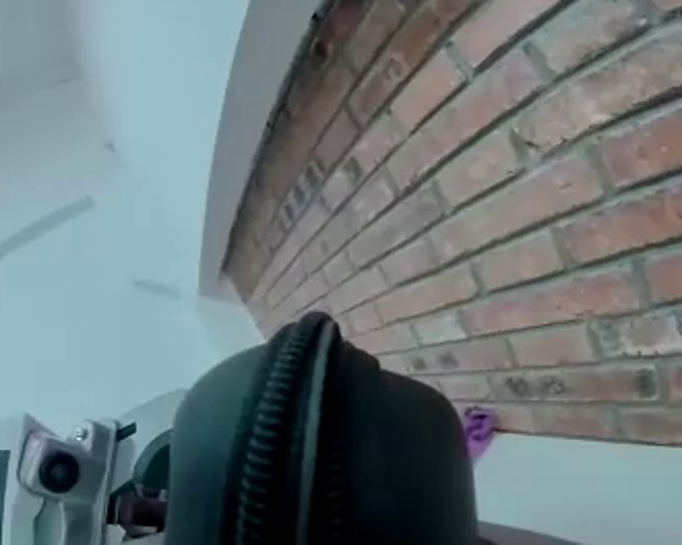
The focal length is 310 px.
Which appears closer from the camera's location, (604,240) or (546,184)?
(604,240)

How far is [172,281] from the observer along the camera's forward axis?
1303mm

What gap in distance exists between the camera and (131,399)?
3.784 feet

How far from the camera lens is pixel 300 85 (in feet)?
1.75

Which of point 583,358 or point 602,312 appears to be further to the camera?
point 583,358

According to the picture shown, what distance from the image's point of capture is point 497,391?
44.0 centimetres

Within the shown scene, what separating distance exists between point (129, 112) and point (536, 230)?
46.54 inches

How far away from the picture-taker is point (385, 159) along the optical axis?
463 millimetres

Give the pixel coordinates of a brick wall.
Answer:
(664, 246)

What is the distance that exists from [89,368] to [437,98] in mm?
1560

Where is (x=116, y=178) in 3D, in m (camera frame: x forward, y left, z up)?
(1.399, 1.089, 0.523)

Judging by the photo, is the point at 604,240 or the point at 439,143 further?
the point at 439,143

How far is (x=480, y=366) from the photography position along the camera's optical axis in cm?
45.2

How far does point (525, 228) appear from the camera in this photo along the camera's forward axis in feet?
1.11

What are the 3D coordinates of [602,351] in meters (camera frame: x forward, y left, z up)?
(0.294, -0.306, -0.073)

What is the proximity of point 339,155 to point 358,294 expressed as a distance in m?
0.27

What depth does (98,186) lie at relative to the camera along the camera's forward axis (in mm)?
1357

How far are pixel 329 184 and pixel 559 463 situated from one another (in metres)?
0.58
